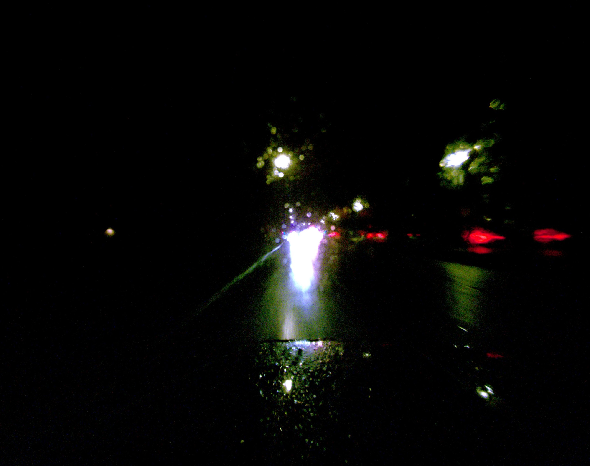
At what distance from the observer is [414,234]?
108ft

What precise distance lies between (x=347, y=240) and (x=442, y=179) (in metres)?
26.1

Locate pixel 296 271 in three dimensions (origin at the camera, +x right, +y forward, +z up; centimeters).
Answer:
(4, 913, -158)

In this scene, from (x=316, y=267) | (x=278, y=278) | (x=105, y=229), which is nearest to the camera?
(x=278, y=278)

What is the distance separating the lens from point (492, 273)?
722cm

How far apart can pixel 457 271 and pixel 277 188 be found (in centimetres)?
1765

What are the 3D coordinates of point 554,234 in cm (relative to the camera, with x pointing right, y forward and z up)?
(816, 654, 4)

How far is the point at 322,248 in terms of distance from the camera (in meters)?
21.0

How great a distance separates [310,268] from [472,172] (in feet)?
129

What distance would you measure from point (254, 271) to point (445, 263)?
347 inches

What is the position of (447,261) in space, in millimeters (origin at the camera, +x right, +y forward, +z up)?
(7009, 9607, -1193)

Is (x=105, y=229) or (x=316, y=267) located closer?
(x=316, y=267)

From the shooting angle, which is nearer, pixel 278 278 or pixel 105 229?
pixel 278 278

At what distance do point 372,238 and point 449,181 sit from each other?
1988 centimetres

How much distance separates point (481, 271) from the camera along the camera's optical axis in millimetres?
7698

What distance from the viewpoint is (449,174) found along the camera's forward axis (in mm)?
39058

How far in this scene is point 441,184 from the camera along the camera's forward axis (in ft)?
135

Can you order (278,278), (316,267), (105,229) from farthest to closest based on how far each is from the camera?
(105,229) → (316,267) → (278,278)

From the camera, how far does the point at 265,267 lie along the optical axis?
10449mm

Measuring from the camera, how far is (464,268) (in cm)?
843

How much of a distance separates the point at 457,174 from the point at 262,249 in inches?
1498

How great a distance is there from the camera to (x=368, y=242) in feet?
78.1
